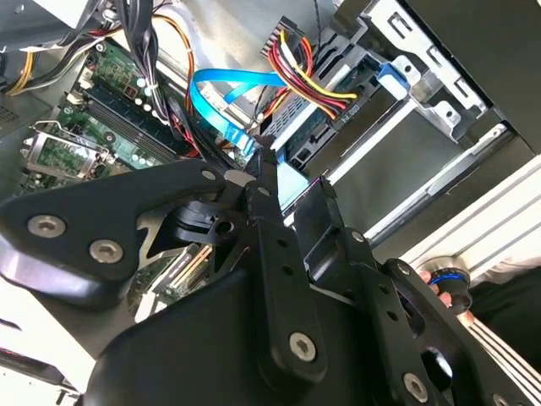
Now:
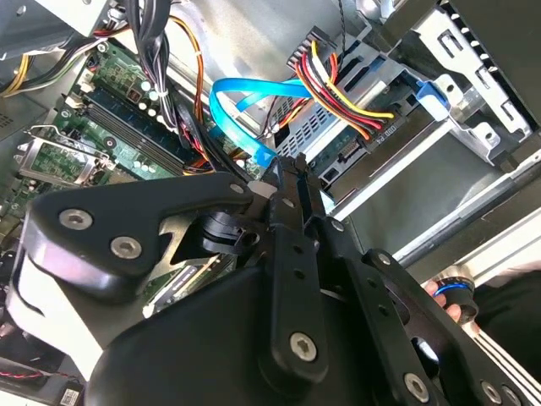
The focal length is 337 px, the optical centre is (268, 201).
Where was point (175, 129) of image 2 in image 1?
[167, 122]
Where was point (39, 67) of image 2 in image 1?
[43, 66]
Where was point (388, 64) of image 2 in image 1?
[355, 50]
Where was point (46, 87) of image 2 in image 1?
[50, 85]
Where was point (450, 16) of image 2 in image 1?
[397, 0]
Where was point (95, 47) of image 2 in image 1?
[94, 47]
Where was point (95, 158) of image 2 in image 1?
[95, 152]
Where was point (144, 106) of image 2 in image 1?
[140, 102]
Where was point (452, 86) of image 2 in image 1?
[409, 67]
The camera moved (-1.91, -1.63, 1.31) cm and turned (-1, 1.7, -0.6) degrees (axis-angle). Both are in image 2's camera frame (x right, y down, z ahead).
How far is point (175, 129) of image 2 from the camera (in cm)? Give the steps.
Match in image 1: (167, 122)
Lens distortion: small
Without the rotation = (167, 122) rotated by (1, -1.7, 0.6) degrees = (156, 114)
Parallax in x = 156 - 175 = -19 px
Pixels from centre = 156 - 268 = -112 px
Depth = (focal length × move right - pixels from centre × move ahead) / parallax = (337 × (-1.91) - (-112) × 1.31) / (-19) = (-643.67 - (-146.72)) / (-19) = -496.95 / (-19) = 26.2 cm
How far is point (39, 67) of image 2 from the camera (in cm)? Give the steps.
Match in image 1: (43, 66)
Lens distortion: small
Without the rotation = (43, 66) rotated by (1, -1.7, 0.6) degrees = (28, 54)
Parallax in y = 54 - 67 = -13 px
Pixels from centre = 54 - 201 = -147 px
Depth = (focal length × move down - pixels from centre × move ahead) / parallax = (337 × (-1.63) - (-147) × 1.31) / (-13) = (-549.31 - (-192.57)) / (-13) = -356.74 / (-13) = 27.4 cm
